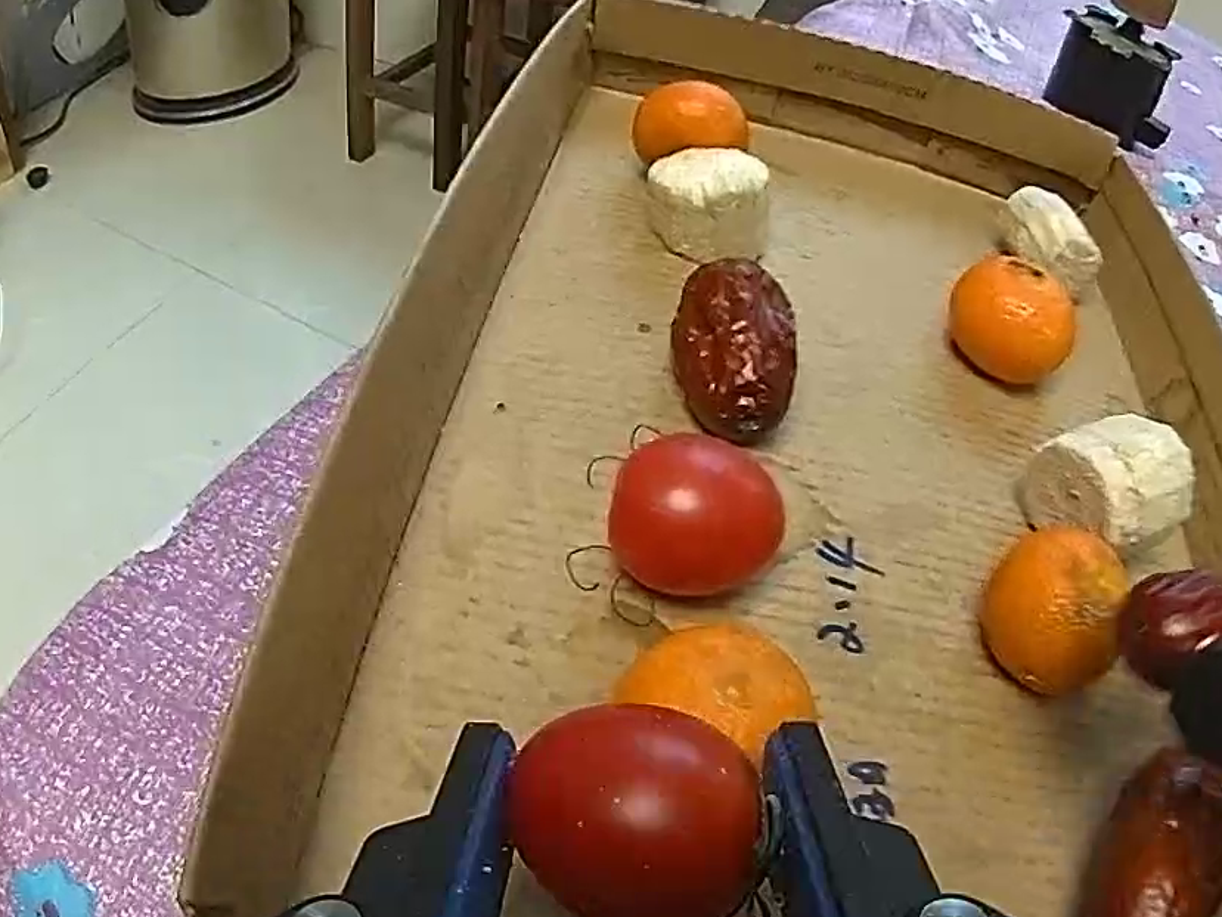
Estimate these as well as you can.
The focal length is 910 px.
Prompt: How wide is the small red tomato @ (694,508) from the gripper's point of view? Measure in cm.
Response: 3.2 cm, roughly.

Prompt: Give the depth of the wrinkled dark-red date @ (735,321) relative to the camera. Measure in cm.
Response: It's about 19.0 cm away.

